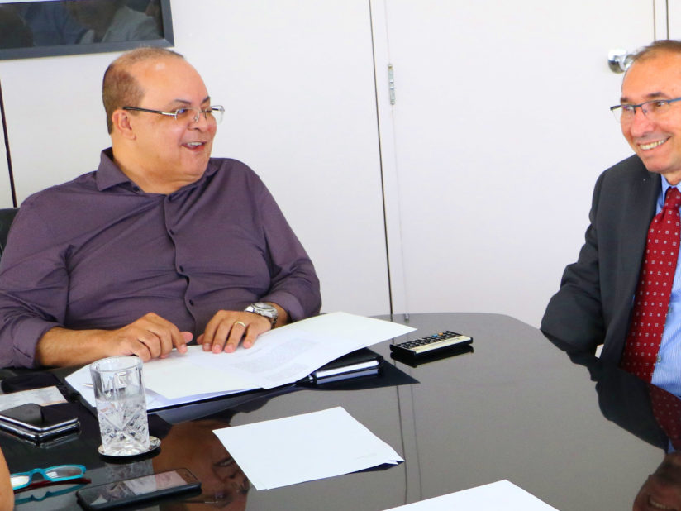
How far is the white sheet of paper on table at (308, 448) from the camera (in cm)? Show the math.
Opposite edges: (214, 430), (402, 461)
Actual span ≈ 27.0 cm
Apparent span = √((402 - 214)² + (461 - 430)²) = 191 px
Focal length ≈ 840 px
Distance = focal length × actual span / apparent span = 840 × 27.0 / 191 = 118.7 cm
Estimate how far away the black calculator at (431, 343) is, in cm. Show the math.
Opposite edges: (391, 352), (470, 337)
Actual span ≈ 16.0 cm
Apparent span = √((470 - 391)² + (352 - 337)²) = 80 px
Distance = focal length × actual span / apparent span = 840 × 16.0 / 80 = 168.0 cm
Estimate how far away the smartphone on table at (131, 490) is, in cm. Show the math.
Opposite edges: (78, 503), (197, 479)
Actual span ≈ 15.3 cm
Apparent span = √((197 - 78)² + (503 - 479)²) = 121 px
Distance = focal length × actual span / apparent span = 840 × 15.3 / 121 = 106.2 cm
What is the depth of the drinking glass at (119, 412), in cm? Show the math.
Opposite edges: (114, 356), (124, 457)
Actual span ≈ 14.6 cm
Apparent span = √((124 - 114)² + (457 - 356)²) = 101 px
Distance = focal length × actual span / apparent span = 840 × 14.6 / 101 = 121.4 cm
